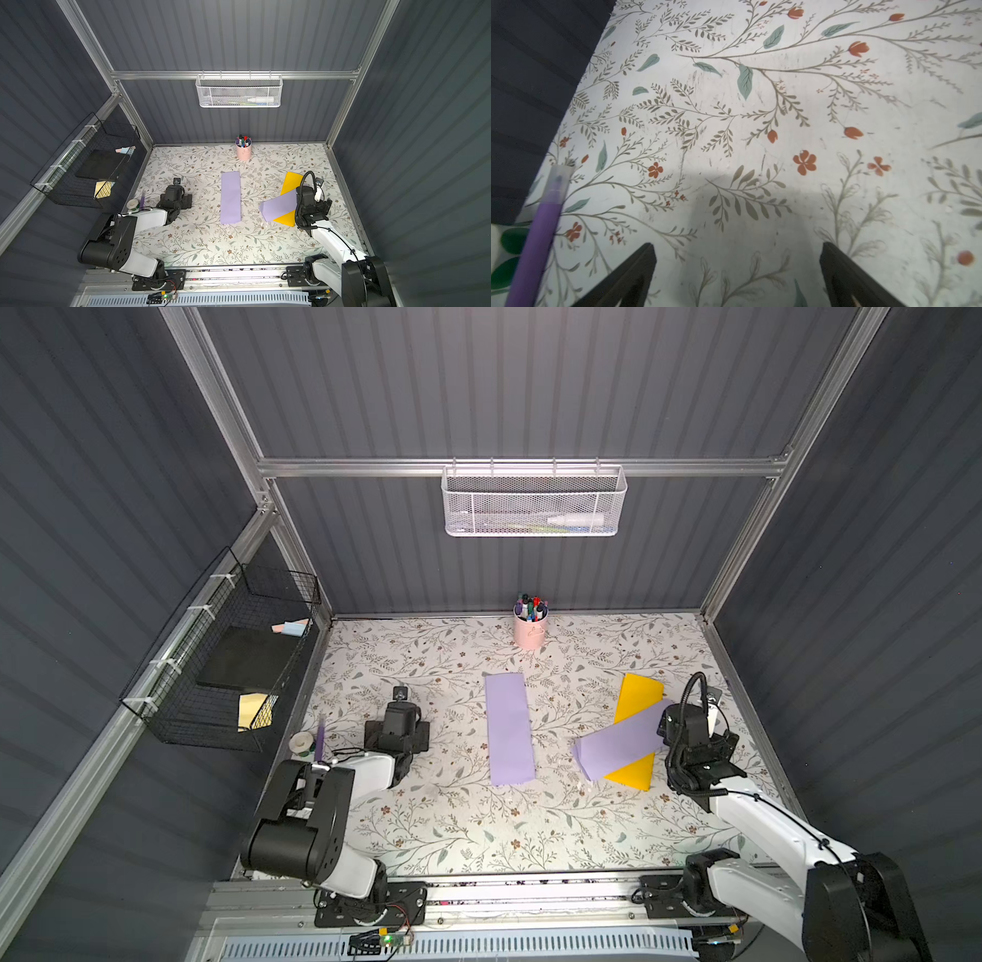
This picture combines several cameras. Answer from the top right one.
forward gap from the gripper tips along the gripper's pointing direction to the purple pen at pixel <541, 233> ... 4.7 centimetres
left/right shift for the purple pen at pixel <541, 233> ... left by 18.0 centimetres
